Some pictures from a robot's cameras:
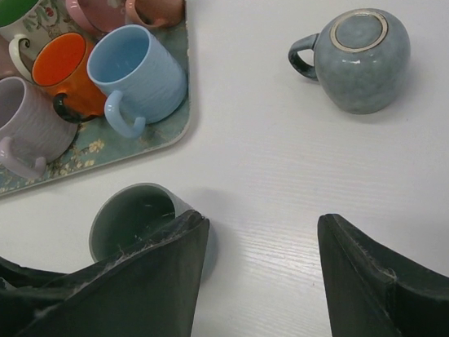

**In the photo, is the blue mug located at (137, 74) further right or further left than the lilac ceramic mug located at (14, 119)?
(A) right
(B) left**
A

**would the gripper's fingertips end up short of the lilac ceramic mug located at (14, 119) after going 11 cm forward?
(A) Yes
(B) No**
A

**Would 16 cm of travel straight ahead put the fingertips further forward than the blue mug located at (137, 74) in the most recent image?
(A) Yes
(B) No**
B

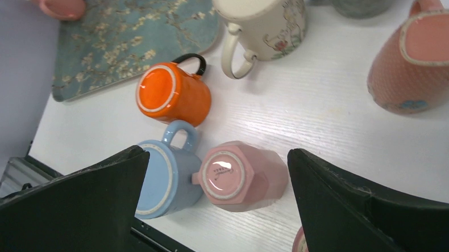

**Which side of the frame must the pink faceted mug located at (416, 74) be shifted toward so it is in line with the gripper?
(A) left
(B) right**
A

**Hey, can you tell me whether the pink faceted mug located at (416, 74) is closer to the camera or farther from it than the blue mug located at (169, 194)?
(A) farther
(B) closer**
B

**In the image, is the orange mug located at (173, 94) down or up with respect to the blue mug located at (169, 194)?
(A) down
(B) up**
B

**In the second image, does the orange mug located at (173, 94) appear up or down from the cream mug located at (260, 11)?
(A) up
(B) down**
B

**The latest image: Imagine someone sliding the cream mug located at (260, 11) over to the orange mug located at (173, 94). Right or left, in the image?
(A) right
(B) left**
B

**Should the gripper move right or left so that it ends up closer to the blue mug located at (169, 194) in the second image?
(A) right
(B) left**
B

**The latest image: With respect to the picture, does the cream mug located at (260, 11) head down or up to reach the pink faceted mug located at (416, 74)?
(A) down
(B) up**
A

